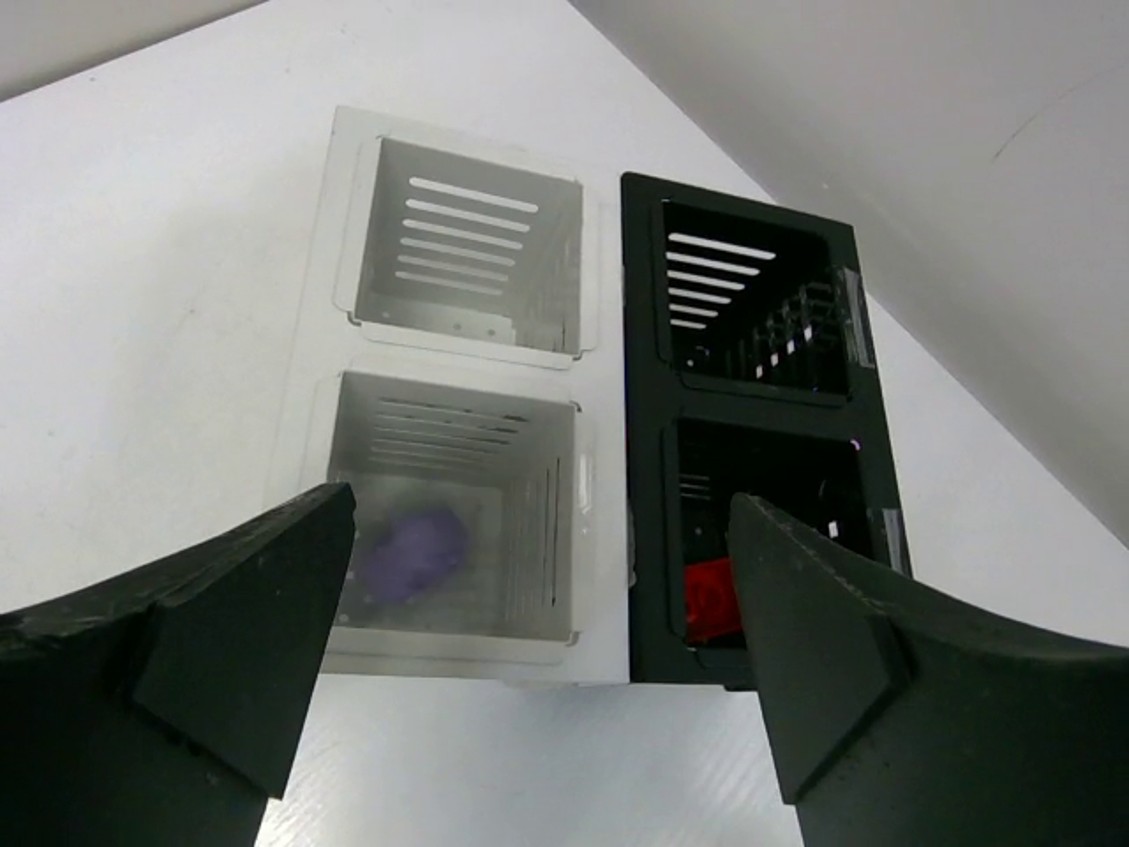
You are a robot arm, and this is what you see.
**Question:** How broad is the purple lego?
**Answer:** 0.050 m

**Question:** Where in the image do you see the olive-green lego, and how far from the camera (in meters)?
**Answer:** olive-green lego not visible

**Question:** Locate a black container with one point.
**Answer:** x=644, y=406

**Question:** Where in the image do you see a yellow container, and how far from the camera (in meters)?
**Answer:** no yellow container in this image

